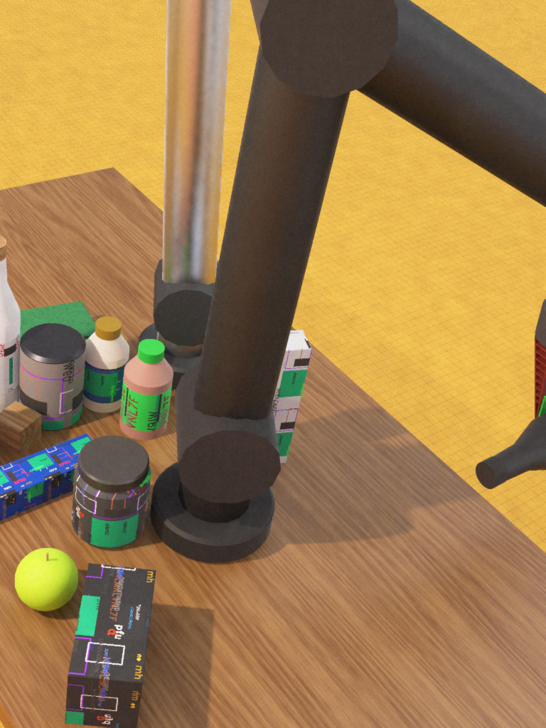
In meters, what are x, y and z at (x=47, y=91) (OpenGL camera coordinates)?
(-0.782, 0.944, -3.592)

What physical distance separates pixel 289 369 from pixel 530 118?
0.41 meters

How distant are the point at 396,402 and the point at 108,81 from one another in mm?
1852

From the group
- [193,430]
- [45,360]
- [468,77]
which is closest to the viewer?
[468,77]

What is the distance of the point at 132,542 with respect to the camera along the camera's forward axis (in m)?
1.11

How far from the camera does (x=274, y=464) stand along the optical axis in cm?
103.5

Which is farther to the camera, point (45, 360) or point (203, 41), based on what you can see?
point (45, 360)

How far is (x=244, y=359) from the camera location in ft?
3.18

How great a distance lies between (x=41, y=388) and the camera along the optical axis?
1179 mm

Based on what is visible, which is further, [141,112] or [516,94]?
[141,112]

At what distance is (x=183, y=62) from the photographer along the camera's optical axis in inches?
42.30

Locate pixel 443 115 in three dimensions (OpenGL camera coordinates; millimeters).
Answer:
(137, 200, -833)

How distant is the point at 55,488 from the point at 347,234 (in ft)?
7.03

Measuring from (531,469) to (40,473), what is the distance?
1.723 feet

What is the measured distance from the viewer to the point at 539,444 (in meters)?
1.09

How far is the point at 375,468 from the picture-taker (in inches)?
49.75

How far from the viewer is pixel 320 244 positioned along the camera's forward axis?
308.3cm
